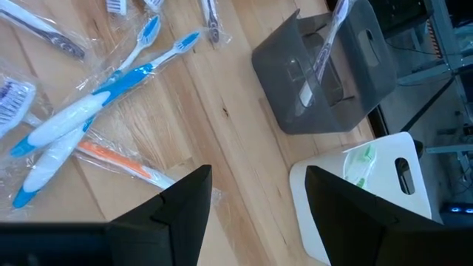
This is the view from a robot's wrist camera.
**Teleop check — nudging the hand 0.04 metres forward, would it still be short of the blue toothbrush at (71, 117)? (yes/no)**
yes

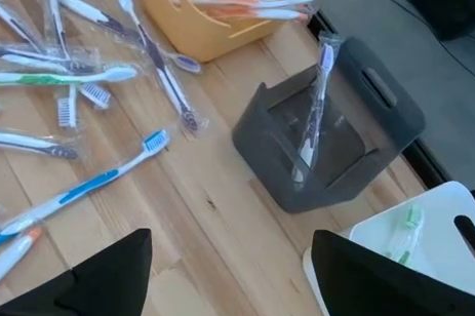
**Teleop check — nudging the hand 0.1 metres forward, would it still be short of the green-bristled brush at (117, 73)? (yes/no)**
yes

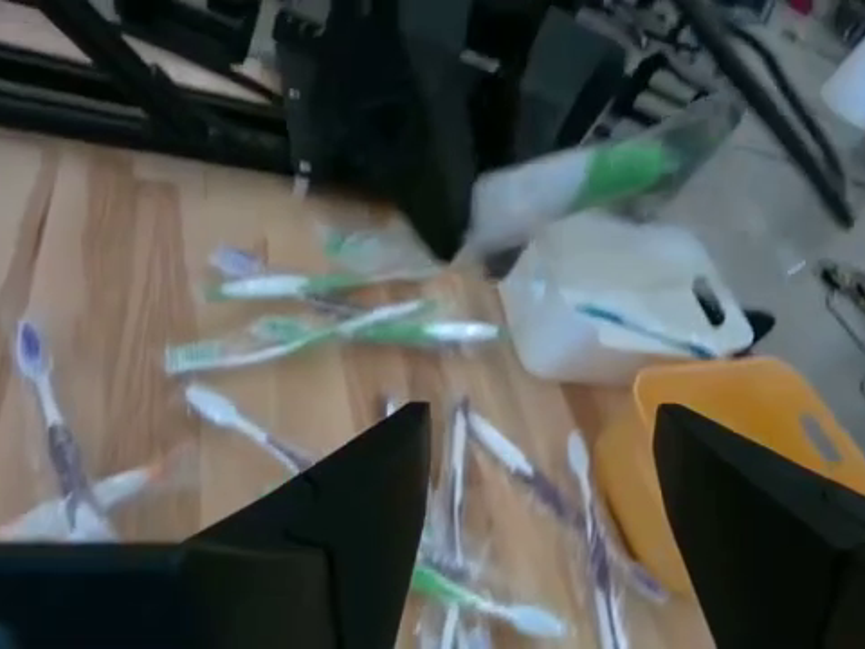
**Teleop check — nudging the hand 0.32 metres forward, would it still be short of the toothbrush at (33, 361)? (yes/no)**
no

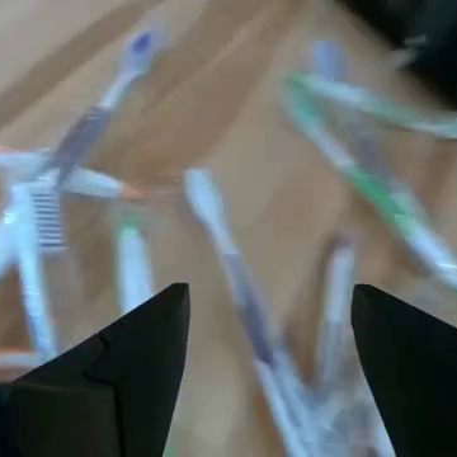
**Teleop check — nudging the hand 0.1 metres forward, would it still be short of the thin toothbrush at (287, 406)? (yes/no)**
no

